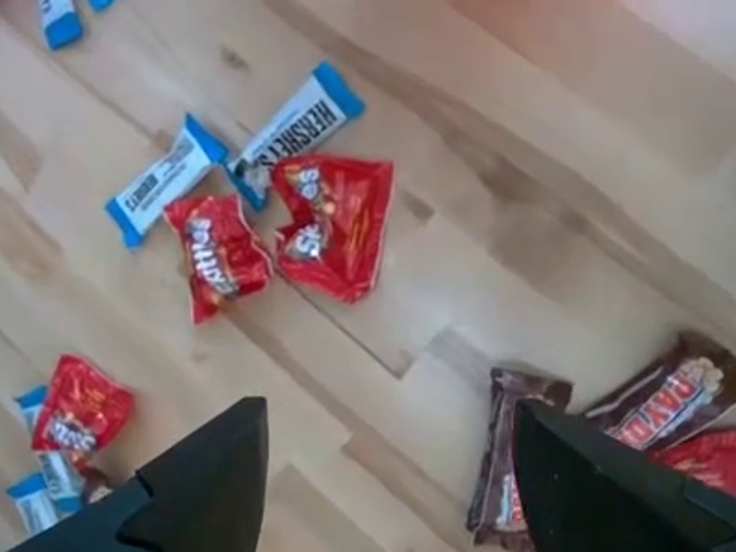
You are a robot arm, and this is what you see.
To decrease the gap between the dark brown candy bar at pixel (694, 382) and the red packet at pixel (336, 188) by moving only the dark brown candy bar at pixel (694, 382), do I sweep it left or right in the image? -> Left
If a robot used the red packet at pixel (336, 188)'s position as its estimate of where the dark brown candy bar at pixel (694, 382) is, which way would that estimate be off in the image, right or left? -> Left
